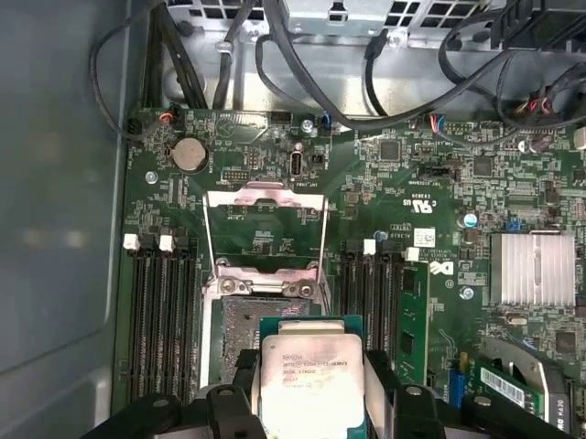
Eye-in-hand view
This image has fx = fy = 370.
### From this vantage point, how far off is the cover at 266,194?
Looks like 22 cm.

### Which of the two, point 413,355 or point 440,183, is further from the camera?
It would be point 440,183.

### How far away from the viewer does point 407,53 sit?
24 cm.

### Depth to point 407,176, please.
Approximately 22 cm.

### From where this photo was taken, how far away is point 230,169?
I'd estimate 22 cm.

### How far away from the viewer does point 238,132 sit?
Approximately 23 cm.

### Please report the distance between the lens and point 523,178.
Roughly 22 cm from the viewpoint.

